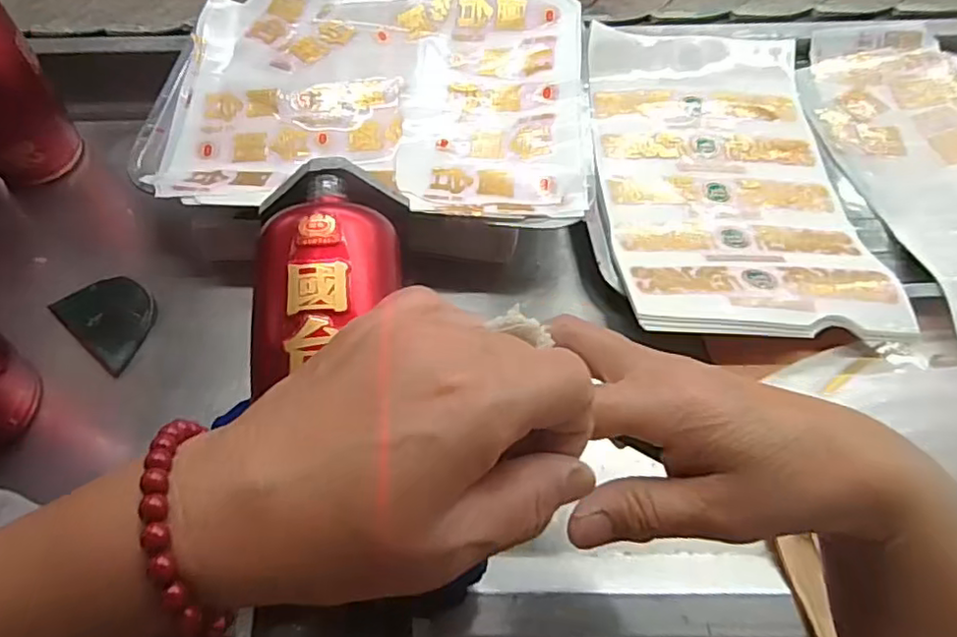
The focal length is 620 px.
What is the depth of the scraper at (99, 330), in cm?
46.5
